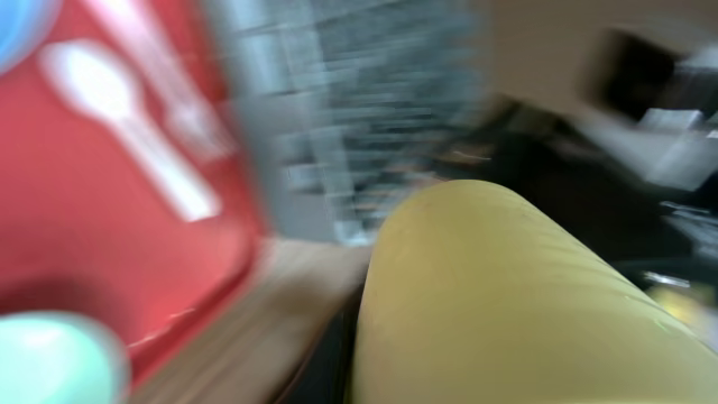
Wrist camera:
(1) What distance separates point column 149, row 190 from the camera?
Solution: 0.284 m.
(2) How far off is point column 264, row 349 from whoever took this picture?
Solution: 0.410 m.
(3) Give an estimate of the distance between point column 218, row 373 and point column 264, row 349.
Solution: 0.061 m.
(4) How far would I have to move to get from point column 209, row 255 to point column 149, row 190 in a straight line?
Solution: 0.082 m.
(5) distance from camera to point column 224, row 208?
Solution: 0.345 m.
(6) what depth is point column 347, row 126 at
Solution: 0.476 m.
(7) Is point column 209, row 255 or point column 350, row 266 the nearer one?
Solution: Point column 209, row 255.
